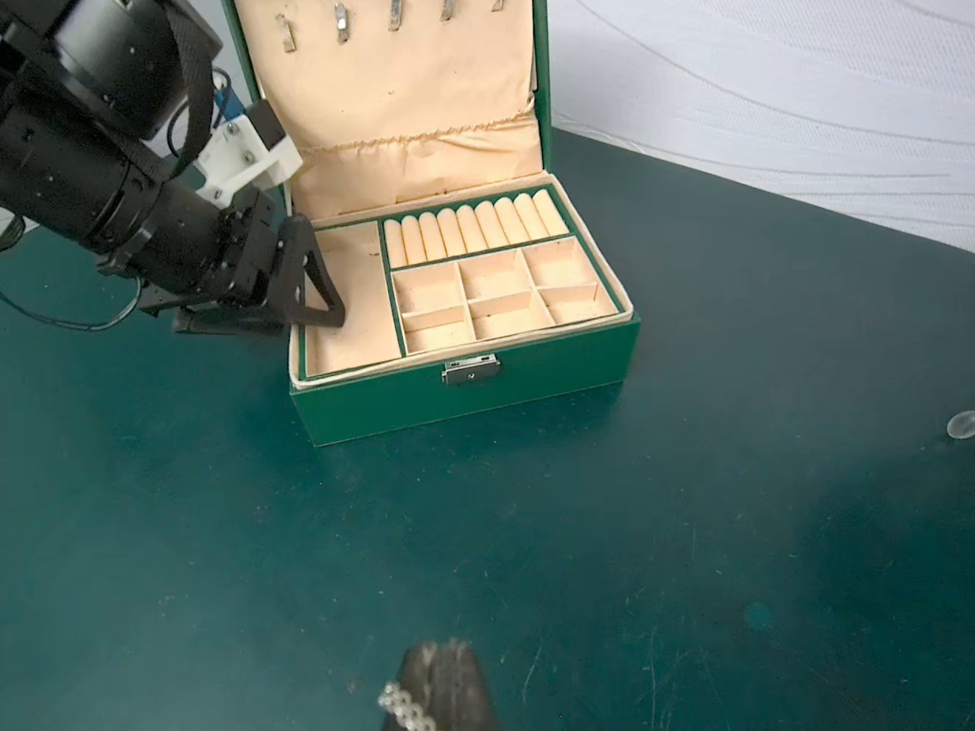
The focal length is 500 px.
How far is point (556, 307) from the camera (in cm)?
35.9
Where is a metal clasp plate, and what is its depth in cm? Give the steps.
Position in the image: (480, 366)
Opposite edges: (442, 375), (500, 363)
Apparent size = sqrt((500 - 442)**2 + (375 - 363)**2) = 59 px
Real size ~ 3.8 cm
Distance = focal length * real size / apparent size = 500 * 3.8 / 59 = 32.2 cm
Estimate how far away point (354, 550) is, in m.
0.318
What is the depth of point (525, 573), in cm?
30.2
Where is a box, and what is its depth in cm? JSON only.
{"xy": [490, 308], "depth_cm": 35.8}
